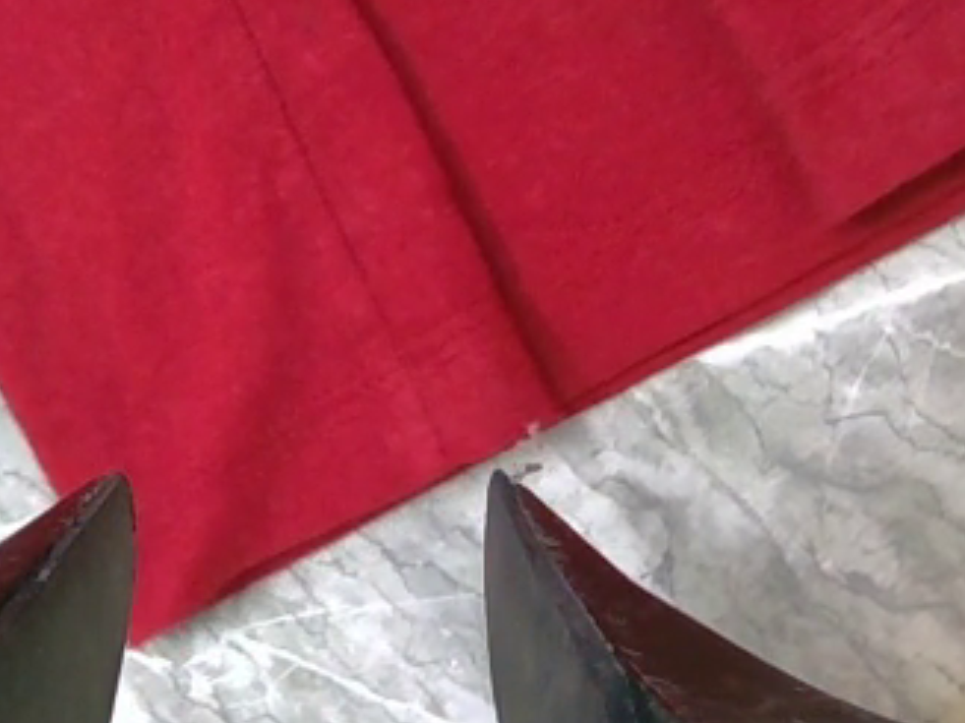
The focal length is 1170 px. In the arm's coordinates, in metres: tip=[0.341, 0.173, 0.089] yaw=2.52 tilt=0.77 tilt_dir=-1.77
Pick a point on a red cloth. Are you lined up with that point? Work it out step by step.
Red cloth: at (343, 60)
Where the gripper would land if lowered vertically: (465, 393)
Gap right in the picture ≈ -0.024 m
Gap up in the picture ≈ 0.061 m
Picture right, in the arm's axes = (cos(yaw), sin(yaw)) = (cos(2.52), sin(2.52)) = (-0.813, 0.582)
Picture up, in the arm's axes = (-sin(yaw), cos(yaw)) = (-0.582, -0.813)
Move = gap right × picture right + gap up × picture up = -0.024 × (-0.813, 0.582) + 0.061 × (-0.582, -0.813) = (-0.016, -0.064) m
Goal = tip + move = (0.341, 0.173) + (-0.016, -0.064) = (0.325, 0.109) m
Distance to move = √((-0.016)² + (-0.064)²) = 0.066 m
Lined up (within 0.02 m)? 0.066 ≥ 0.02, so no
